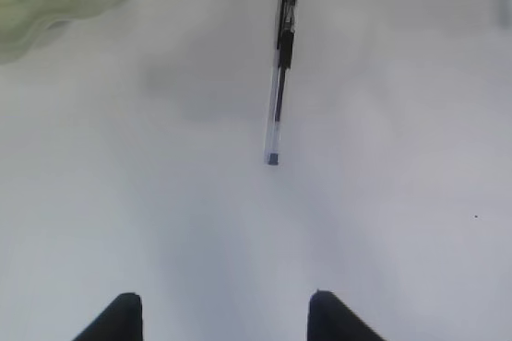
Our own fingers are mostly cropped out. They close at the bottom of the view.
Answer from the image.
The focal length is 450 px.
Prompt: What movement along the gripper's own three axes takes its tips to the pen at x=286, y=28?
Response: right 0.052 meters, then up 0.075 meters, then forward 0.304 meters

